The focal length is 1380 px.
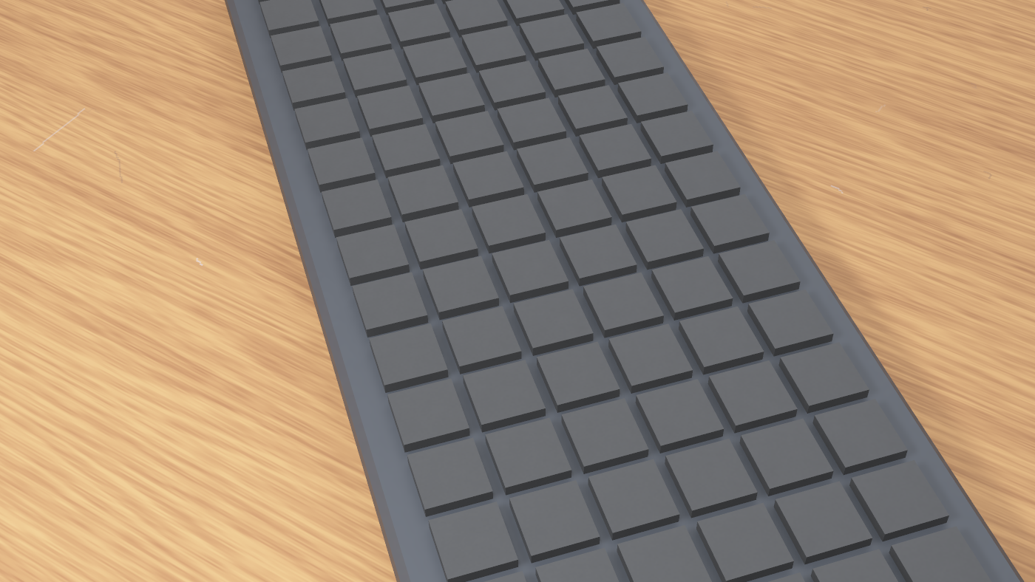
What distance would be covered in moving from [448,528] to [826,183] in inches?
6.68

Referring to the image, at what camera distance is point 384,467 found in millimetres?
322

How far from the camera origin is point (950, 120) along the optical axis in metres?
0.427

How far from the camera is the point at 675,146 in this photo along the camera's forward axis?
1.294 ft

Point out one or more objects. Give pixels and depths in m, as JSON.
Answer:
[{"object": "keyboard", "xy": [581, 310], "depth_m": 0.351}]

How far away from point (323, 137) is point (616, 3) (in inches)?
4.37

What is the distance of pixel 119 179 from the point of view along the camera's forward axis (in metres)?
0.413

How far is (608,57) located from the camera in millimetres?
423

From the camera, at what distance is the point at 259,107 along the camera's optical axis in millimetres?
416

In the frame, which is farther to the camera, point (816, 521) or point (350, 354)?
point (350, 354)

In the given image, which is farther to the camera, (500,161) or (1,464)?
(500,161)

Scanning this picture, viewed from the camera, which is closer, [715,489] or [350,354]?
[715,489]

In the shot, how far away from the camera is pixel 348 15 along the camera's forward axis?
1.444 ft

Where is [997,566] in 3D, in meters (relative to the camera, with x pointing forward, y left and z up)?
(0.302, -0.105, -0.060)

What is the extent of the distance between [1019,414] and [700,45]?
0.168m

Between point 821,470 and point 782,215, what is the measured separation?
0.089 meters

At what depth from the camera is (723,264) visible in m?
0.363

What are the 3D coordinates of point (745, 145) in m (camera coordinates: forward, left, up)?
(0.420, -0.069, 0.044)
